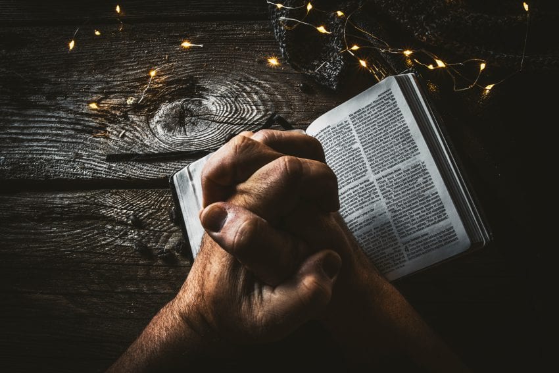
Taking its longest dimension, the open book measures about 9.1 inches.
